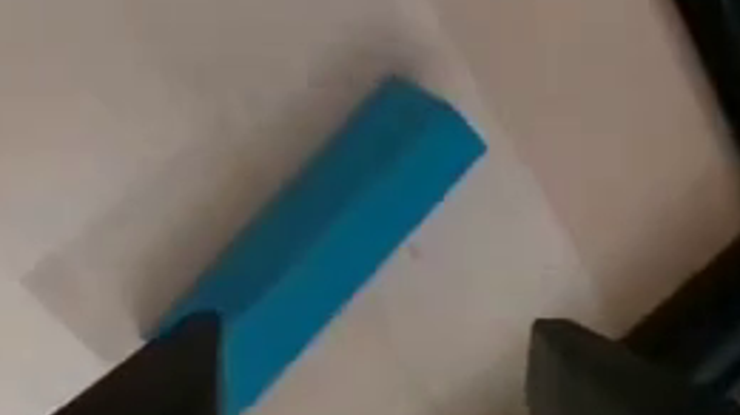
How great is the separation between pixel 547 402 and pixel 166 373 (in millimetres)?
41

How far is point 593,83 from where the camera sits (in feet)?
0.697

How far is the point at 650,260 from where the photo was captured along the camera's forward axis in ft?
0.779

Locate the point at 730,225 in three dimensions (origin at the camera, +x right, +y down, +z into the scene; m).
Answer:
(0.090, 0.005, 0.244)

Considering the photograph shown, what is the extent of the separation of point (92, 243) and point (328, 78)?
0.187 ft

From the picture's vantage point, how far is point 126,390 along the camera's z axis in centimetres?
8.2

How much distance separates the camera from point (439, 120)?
178mm

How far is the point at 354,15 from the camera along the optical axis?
0.183m

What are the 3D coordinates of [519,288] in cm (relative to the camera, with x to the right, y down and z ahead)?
(3.4, 1.9, 22.3)

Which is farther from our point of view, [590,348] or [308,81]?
[308,81]

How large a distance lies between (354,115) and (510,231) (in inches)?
2.00

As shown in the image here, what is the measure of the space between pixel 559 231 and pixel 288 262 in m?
0.078

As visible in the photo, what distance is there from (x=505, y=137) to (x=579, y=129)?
0.76 inches

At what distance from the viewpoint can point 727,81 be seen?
0.221 meters

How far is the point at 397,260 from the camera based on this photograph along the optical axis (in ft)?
0.674

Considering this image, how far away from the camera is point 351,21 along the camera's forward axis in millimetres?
183

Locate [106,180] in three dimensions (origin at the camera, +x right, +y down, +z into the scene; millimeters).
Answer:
(-50, -5, 172)

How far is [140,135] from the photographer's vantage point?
172 millimetres

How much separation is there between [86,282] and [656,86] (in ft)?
0.444
